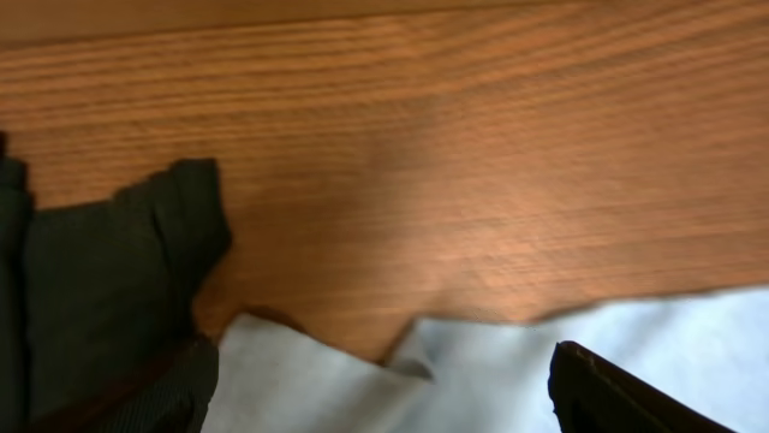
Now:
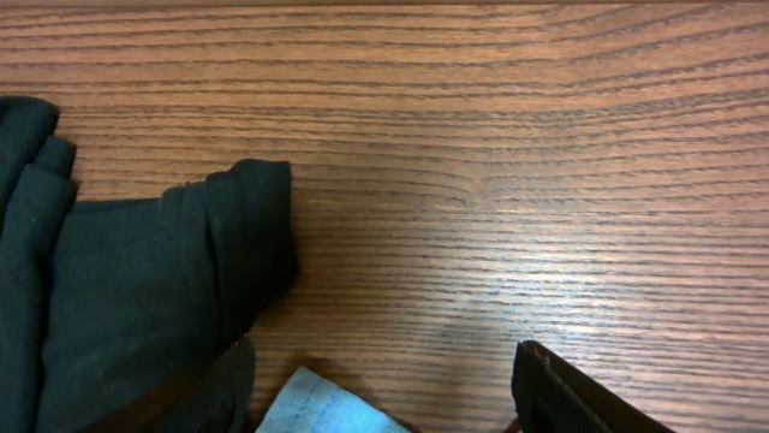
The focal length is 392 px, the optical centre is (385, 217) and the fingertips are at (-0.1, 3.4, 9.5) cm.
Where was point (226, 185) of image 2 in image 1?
[165, 182]
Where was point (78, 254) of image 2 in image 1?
[44, 252]
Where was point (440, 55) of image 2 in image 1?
[326, 62]
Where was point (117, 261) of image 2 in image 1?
[79, 253]
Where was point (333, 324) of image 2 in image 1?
[266, 278]
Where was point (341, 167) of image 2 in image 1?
[257, 158]
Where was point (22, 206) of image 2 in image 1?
out of view
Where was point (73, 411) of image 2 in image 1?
[61, 376]
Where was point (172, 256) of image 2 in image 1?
[127, 243]
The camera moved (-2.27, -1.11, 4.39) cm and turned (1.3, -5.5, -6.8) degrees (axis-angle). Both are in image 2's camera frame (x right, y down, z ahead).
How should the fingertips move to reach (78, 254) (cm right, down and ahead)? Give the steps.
Same point in image 1: (44, 252)
Lens distortion: small
Corrected for the turn = (44, 252) rotated by (-1.3, 5.5, 6.8) degrees = (103, 222)
Disparity in y = 222 - 254 = -32 px
Pixels from centre = 222 - 217 = 5 px
Depth = (focal length * move down - pixels from centre * move ahead) / disparity = (392 * (-1.11) - 5 * 4.39) / (-32) = (-435.12 - 21.95) / (-32) = -457.07 / (-32) = 14.3 cm
Right of the camera ~ -11.4 cm
Down from the camera ~ 1.4 cm
Offset = (right, down, depth) - fingertips = (-11.4, 1.4, 14.3) - (-0.1, 3.4, 9.5) = (-11.3, -2.0, 4.8) cm
Between the fingers? no
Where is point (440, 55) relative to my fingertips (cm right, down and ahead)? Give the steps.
Same point in image 1: (326, 62)
Lens distortion: small
Corrected for the turn = (326, 62) rotated by (-1.3, 5.5, 6.8) degrees = (382, 70)
Disparity in x = 382 - 440 = -58 px
Pixels from centre = 382 - 385 = -3 px
Depth = (focal length * move right - pixels from centre * move ahead) / disparity = (392 * (-2.27) - (-3) * 4.39) / (-58) = (-889.84 - (-13.17)) / (-58) = -876.67 / (-58) = 15.1 cm
Right of the camera = (x - centre x) * depth / focal length = (440 - 385) * 15.1 / 392 = 2.1 cm
Down from the camera = (y - centre y) * depth / focal length = (55 - 217) * 15.1 / 392 = -6.2 cm
Offset = (right, down, depth) - fingertips = (2.1, -6.2, 15.1) - (-0.1, 3.4, 9.5) = (2.2, -9.6, 5.6) cm
Between the fingers? no
